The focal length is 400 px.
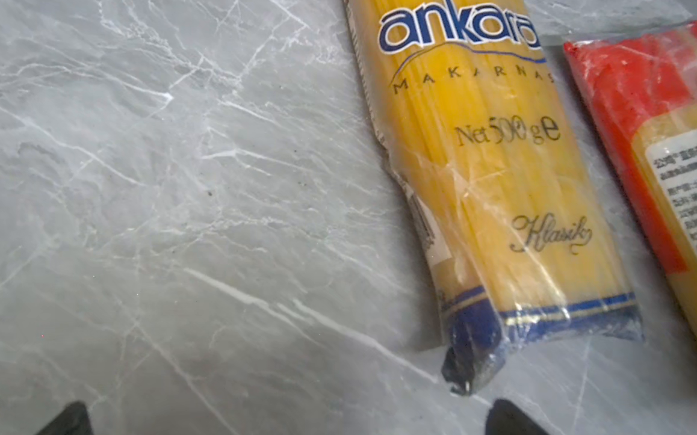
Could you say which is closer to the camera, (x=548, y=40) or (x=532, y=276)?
(x=532, y=276)

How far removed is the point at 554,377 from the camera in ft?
0.560

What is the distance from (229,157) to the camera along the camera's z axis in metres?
0.155

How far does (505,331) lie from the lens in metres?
0.134

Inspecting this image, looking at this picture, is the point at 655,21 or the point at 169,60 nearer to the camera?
the point at 169,60

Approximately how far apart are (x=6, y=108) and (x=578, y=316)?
0.211 m

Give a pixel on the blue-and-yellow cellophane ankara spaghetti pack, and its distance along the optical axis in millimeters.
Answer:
(471,122), 150 millimeters

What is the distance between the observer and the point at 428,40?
0.511ft

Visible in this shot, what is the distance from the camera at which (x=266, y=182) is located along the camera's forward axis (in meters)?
0.157

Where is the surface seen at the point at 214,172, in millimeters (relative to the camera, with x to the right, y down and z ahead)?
(-53, -16, 152)

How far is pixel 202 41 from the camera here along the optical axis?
6.49 inches

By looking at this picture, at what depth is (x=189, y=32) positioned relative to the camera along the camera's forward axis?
0.538ft

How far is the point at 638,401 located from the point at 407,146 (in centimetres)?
12.9

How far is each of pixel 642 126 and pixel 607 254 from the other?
6.8 centimetres

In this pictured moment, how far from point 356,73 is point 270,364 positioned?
120 millimetres

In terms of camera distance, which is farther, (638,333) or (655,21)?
(655,21)

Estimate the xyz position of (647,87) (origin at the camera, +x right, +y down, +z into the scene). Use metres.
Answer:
(0.125, -0.052, 0.190)

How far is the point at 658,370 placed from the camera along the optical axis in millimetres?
184
